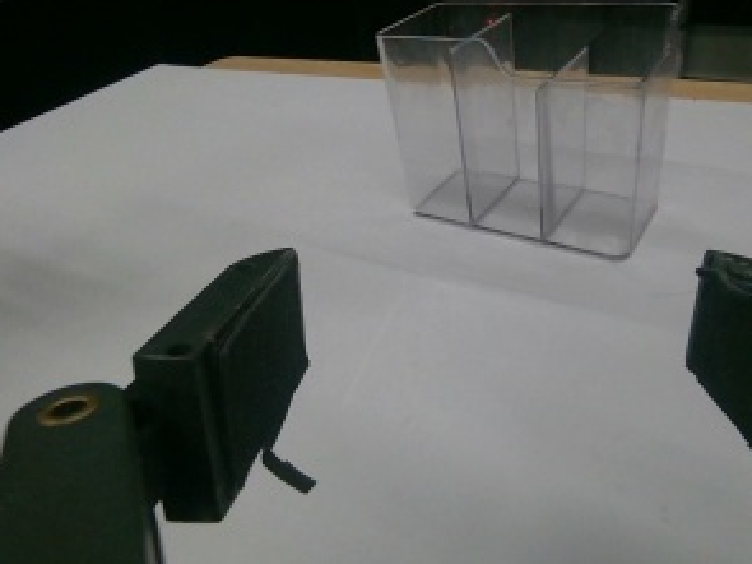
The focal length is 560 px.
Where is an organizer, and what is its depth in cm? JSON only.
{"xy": [526, 82], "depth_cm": 23.2}
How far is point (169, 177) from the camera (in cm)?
40.2
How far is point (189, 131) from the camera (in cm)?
47.2
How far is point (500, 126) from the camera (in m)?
0.252
